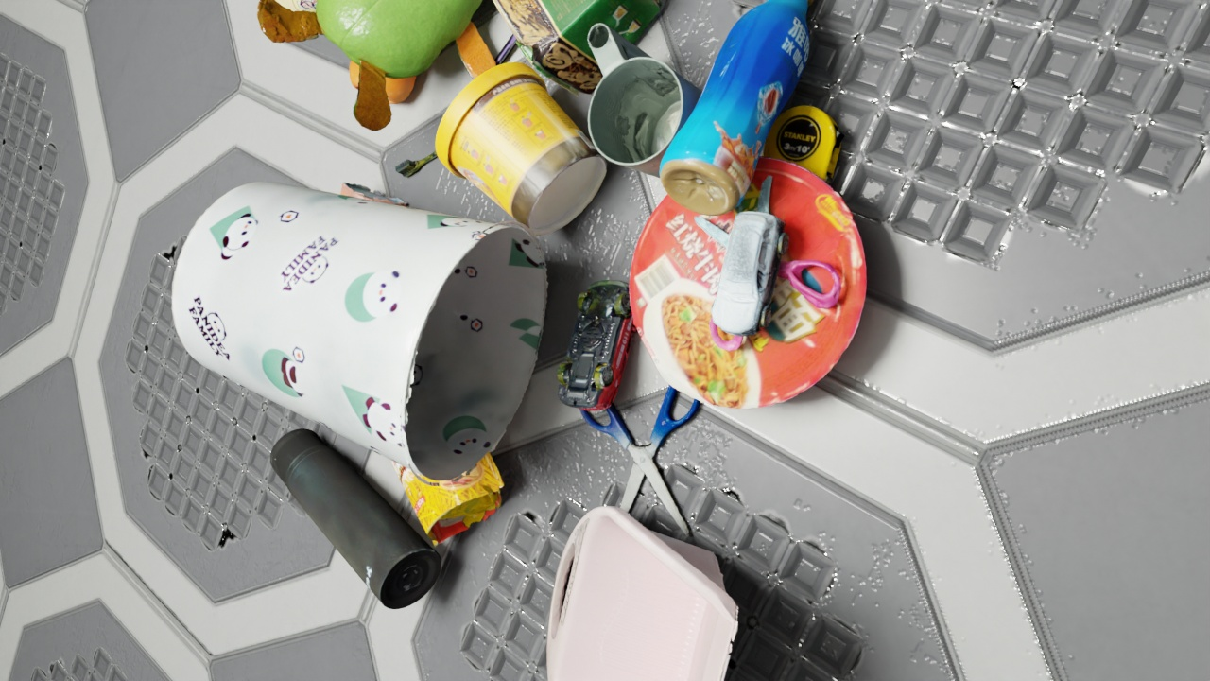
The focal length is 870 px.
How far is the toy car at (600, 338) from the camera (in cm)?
76.3
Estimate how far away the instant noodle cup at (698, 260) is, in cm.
68.5
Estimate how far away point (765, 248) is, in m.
0.631
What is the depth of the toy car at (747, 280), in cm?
61.9
